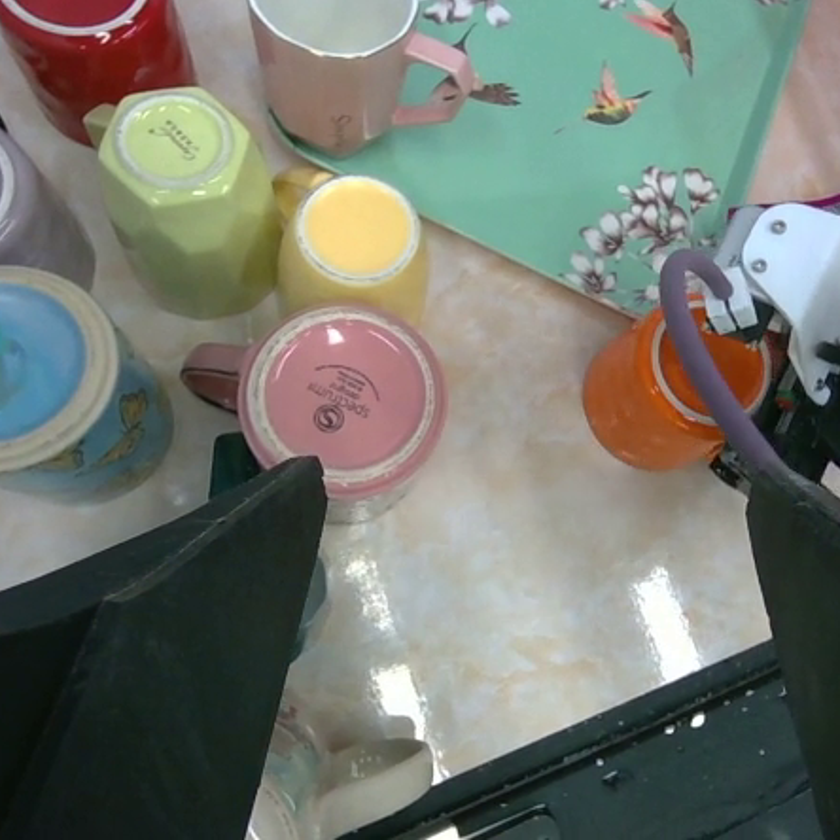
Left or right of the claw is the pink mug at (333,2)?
Left.
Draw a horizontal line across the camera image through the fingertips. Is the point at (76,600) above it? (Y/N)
N.
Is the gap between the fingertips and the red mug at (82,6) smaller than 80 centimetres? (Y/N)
Y.
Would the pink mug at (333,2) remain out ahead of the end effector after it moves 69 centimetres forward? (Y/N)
N.
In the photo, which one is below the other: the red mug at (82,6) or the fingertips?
The fingertips.
